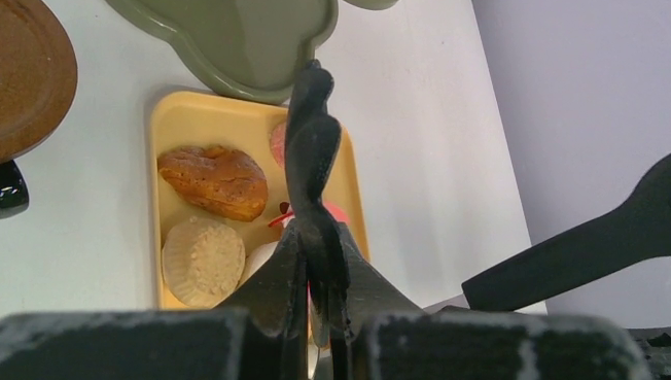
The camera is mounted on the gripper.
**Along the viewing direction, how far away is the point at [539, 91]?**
Around 79.0 cm

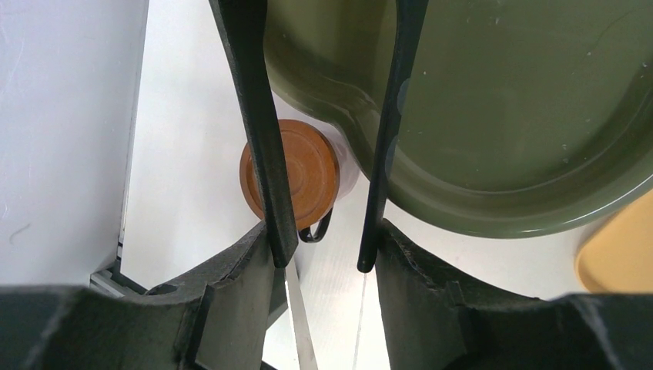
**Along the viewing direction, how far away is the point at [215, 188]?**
Around 48.7 cm

